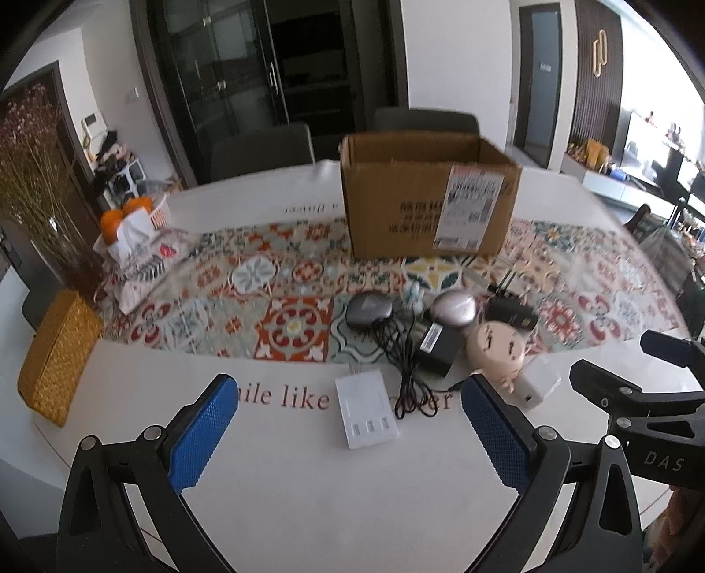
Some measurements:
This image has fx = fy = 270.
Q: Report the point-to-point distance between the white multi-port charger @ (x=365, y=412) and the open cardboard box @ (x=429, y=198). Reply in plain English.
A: A string stretched from the white multi-port charger @ (x=365, y=412) to the open cardboard box @ (x=429, y=198) would measure 261 mm.
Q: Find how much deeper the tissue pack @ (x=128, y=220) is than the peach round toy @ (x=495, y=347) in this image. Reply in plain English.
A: Depth-wise, the tissue pack @ (x=128, y=220) exceeds the peach round toy @ (x=495, y=347) by 121 mm.
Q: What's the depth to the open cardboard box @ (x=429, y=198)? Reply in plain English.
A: The camera is separated from the open cardboard box @ (x=429, y=198) by 315 mm.
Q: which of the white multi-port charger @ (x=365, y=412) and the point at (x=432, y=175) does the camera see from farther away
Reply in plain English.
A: Checking the white multi-port charger @ (x=365, y=412) against the point at (x=432, y=175), the farther from the camera turns out to be the point at (x=432, y=175).
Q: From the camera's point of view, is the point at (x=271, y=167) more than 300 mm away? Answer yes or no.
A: Yes.
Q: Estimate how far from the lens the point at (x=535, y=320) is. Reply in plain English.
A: The camera sees the point at (x=535, y=320) at a depth of 281 mm.
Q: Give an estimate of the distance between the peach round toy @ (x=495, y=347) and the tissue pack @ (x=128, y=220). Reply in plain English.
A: The tissue pack @ (x=128, y=220) lies at a distance from the peach round toy @ (x=495, y=347) of about 623 mm.
